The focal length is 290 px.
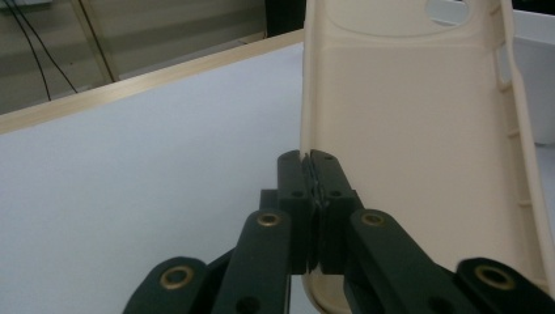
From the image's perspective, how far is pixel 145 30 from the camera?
1348 millimetres

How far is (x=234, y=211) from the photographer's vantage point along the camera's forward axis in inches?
8.86

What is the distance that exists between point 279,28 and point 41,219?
1.357 metres

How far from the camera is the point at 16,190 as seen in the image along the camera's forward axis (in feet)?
0.791

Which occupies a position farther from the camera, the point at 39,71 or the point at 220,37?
the point at 220,37

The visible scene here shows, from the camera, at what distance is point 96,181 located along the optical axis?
0.250m

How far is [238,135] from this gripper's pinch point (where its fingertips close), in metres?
0.197

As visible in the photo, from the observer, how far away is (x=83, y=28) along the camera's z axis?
1.172 meters

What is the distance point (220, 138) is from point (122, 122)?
11.9 centimetres

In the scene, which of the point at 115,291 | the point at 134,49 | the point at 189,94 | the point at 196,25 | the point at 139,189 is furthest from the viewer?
the point at 196,25

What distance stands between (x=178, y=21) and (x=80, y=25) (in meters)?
0.436

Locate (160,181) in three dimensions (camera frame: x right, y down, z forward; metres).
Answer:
(-0.104, 0.021, 0.251)

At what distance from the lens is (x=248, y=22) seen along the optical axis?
5.616 feet

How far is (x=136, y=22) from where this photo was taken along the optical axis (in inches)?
51.39

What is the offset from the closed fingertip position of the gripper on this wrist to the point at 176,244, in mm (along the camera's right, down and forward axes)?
(-83, 55, 90)

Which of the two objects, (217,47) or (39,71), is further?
(217,47)

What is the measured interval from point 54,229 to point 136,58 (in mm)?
1393

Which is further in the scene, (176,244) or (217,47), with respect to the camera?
(217,47)

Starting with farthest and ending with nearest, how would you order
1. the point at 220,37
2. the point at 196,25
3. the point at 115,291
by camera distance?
the point at 220,37
the point at 196,25
the point at 115,291

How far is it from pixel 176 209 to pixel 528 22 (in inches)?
16.10

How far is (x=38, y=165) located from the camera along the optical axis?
0.867 ft

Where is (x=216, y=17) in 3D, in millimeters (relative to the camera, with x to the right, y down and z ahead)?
(-338, -772, 1561)

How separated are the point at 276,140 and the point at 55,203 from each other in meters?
0.200

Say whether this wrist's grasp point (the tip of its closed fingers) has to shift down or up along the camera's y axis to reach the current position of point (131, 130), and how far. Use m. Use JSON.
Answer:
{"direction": "up", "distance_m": 0.037}

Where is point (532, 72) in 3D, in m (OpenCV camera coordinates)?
(0.229, -0.077, 0.254)

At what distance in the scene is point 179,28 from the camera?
1.455 meters
